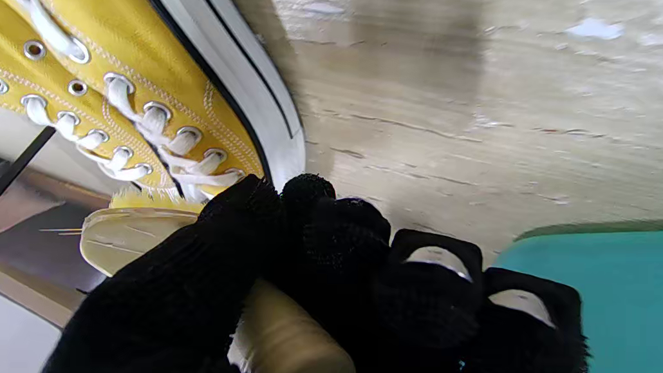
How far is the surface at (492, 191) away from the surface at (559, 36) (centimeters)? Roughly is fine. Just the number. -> 9
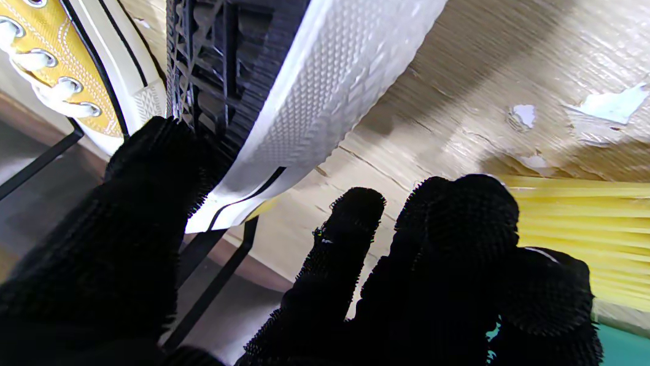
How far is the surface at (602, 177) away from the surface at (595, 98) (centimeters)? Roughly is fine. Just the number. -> 3
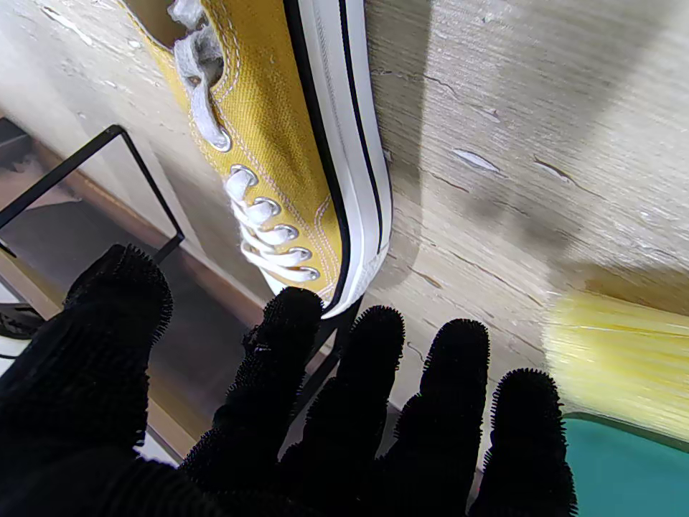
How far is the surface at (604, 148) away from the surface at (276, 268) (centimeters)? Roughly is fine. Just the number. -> 14
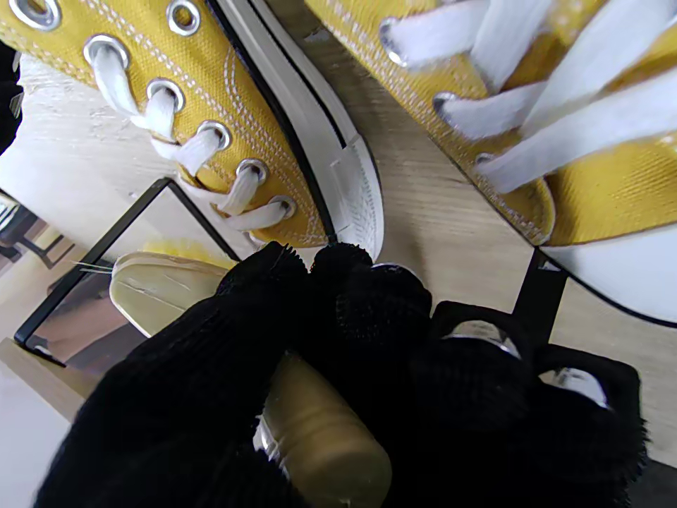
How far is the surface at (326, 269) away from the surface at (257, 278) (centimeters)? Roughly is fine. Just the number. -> 2
